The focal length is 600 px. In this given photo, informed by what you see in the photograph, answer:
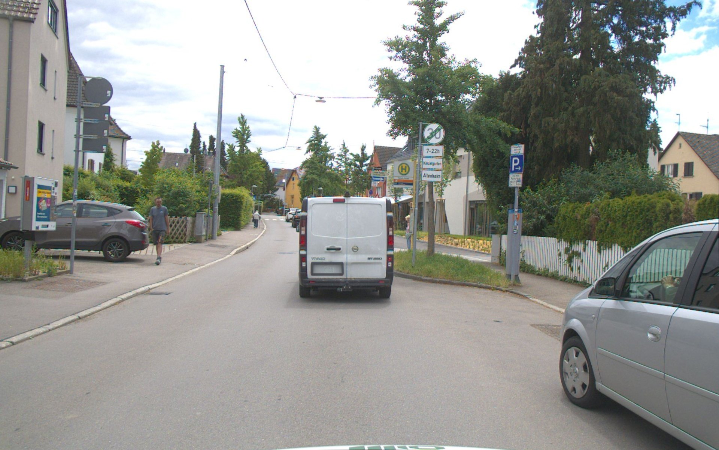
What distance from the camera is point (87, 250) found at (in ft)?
57.9

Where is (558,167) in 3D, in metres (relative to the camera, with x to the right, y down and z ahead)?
(6.93, -1.83, 21.65)

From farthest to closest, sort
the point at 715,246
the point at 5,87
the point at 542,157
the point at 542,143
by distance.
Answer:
the point at 5,87 > the point at 542,157 > the point at 542,143 > the point at 715,246

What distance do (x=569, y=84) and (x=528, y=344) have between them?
14.6 metres

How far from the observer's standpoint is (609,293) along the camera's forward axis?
4888 mm

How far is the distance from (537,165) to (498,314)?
43.1 ft

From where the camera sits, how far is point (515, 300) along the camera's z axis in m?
12.3

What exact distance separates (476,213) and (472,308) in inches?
1415

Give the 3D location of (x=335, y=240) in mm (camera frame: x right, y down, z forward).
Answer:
(-544, 327, 11121)

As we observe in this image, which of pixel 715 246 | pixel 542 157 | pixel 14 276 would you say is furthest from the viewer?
pixel 542 157

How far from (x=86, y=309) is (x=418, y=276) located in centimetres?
847

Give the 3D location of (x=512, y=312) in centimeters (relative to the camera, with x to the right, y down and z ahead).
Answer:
(259, 152, 1065)

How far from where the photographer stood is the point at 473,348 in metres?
7.49

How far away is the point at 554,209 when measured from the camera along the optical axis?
18.7 meters

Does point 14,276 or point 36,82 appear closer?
point 14,276

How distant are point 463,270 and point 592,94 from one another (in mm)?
8280

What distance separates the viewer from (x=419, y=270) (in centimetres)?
1632

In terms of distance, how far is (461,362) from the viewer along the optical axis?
6.79 metres

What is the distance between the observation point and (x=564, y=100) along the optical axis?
2393cm

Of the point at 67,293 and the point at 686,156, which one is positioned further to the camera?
the point at 686,156

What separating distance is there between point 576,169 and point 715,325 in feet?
62.6

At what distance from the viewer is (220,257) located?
74.4 feet

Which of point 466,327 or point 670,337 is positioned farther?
point 466,327
